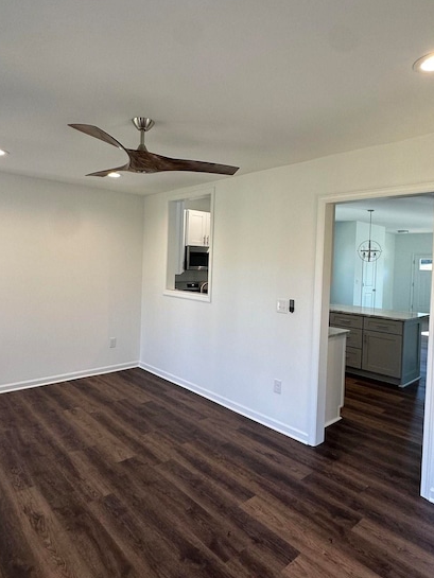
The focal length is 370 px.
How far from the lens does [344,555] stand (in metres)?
2.11

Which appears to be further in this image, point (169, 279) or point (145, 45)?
point (169, 279)

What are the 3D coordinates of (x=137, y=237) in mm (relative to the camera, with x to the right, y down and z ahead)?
(-1144, -768, 5347)

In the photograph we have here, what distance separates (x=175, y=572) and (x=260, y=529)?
57 centimetres

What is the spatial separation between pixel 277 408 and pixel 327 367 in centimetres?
63

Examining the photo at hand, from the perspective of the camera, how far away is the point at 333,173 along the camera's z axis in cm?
307

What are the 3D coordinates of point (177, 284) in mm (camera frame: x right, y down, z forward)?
(-586, -80, 5614)

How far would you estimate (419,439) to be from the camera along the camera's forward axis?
137 inches

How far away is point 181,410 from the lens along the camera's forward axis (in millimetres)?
4020

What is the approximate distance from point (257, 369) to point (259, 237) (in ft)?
4.46

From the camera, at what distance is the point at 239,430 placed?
3.62 meters

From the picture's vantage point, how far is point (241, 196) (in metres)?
3.92

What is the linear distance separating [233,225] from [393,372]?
2922mm

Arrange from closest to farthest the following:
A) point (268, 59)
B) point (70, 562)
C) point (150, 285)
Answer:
1. point (268, 59)
2. point (70, 562)
3. point (150, 285)

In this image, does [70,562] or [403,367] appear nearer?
[70,562]

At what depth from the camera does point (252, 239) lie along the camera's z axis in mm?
3829

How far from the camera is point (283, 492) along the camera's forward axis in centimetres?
266

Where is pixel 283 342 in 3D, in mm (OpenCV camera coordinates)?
(647, 499, 3552)

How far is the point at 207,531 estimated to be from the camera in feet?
7.46

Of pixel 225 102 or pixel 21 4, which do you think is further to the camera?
pixel 225 102

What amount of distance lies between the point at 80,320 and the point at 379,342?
4006 millimetres

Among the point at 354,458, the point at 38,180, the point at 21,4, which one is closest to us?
the point at 21,4

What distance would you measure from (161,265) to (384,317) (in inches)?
121
